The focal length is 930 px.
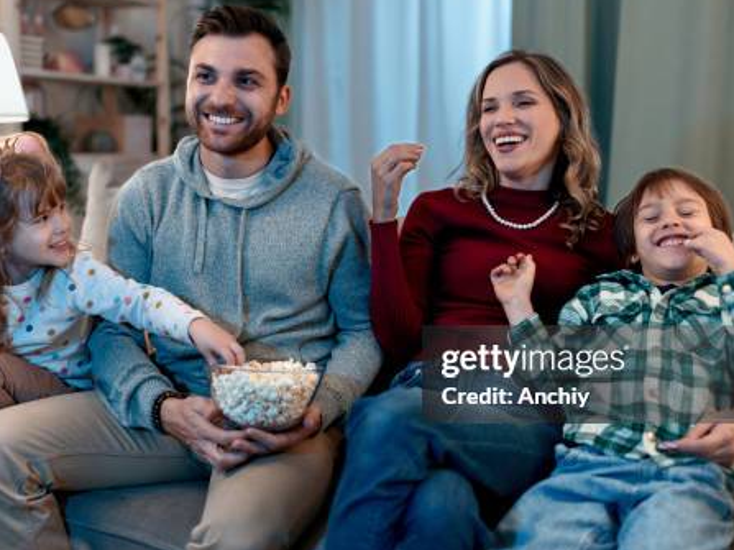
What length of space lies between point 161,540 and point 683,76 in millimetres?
2229

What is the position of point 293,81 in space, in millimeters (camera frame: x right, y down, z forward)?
(-311, -815, 3887)

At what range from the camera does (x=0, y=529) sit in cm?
139

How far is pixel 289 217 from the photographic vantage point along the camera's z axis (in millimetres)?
1616

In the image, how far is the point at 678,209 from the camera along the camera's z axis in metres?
1.43

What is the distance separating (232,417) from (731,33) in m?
2.18

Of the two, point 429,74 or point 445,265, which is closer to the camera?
point 445,265

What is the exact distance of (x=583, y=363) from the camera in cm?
141

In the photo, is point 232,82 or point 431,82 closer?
point 232,82

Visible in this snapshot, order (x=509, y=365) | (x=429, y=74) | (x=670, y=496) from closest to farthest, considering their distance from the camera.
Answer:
1. (x=670, y=496)
2. (x=509, y=365)
3. (x=429, y=74)

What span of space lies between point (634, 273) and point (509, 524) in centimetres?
48

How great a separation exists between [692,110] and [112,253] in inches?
77.2

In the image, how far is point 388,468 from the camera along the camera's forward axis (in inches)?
47.8

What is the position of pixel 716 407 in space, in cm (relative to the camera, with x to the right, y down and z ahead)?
(49, 19, 133)

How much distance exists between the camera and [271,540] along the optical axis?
1270 mm

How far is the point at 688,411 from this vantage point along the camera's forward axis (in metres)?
1.32

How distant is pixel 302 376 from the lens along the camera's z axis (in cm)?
134

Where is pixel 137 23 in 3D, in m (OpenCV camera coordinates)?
(-1.02, -1.12, 4.08)

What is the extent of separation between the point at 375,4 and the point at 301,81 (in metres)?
0.45

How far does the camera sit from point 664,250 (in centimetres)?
141

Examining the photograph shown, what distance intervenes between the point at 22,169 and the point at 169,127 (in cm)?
253

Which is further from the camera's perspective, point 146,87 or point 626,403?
point 146,87

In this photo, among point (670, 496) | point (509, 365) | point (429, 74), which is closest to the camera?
point (670, 496)
